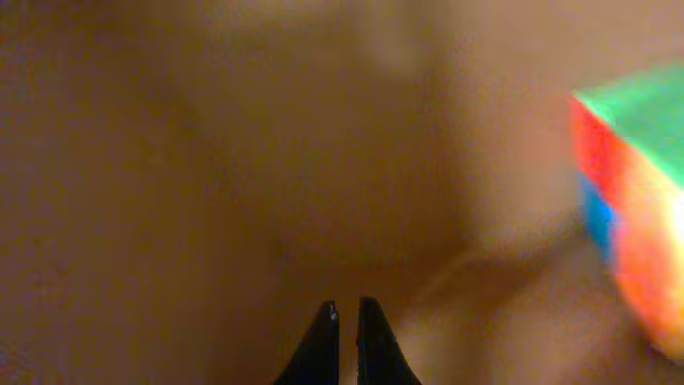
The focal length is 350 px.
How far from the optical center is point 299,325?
4.61 inches

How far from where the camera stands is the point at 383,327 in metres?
0.075
